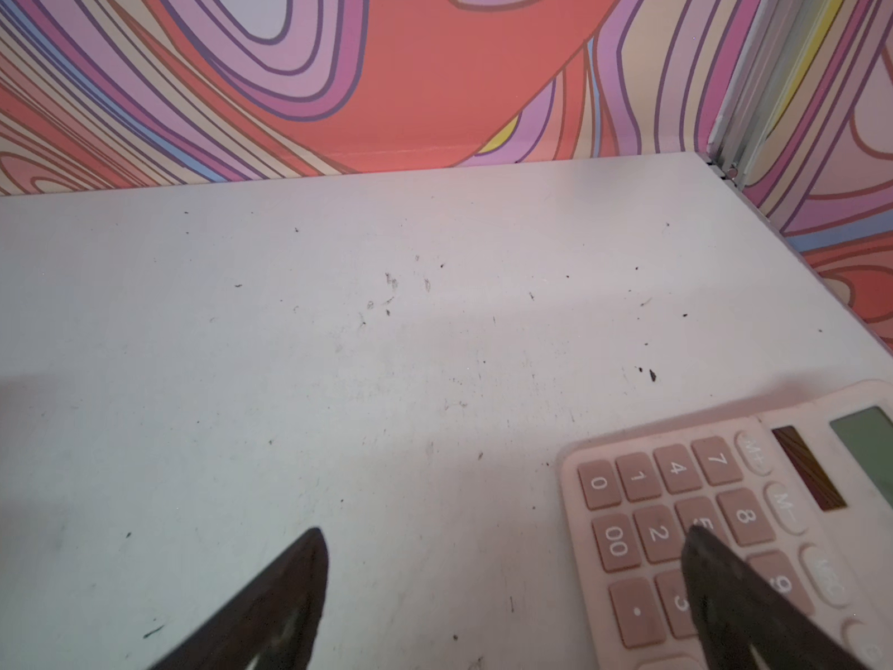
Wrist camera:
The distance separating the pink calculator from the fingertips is 15 centimetres.
